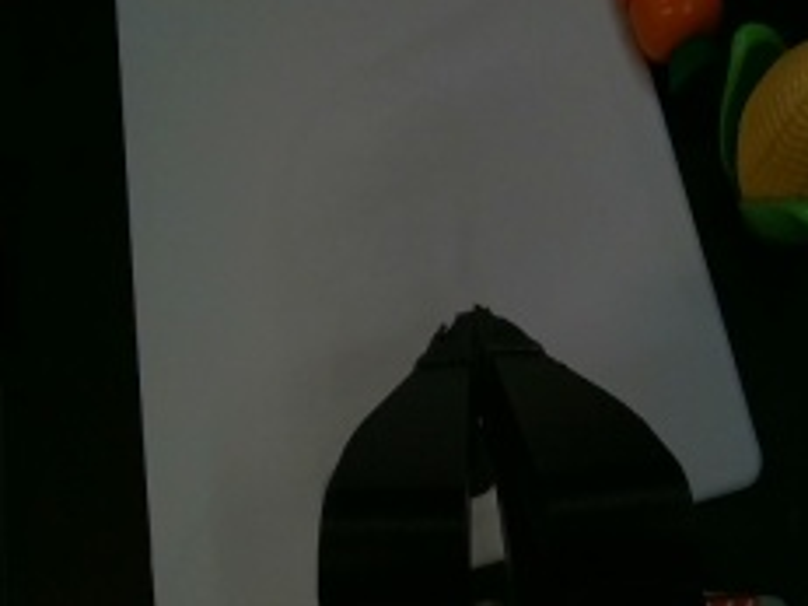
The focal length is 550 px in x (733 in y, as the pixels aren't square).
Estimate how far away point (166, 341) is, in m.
0.286
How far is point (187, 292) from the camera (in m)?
0.288
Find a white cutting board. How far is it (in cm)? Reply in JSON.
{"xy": [383, 85], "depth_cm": 28.3}
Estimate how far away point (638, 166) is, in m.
0.242
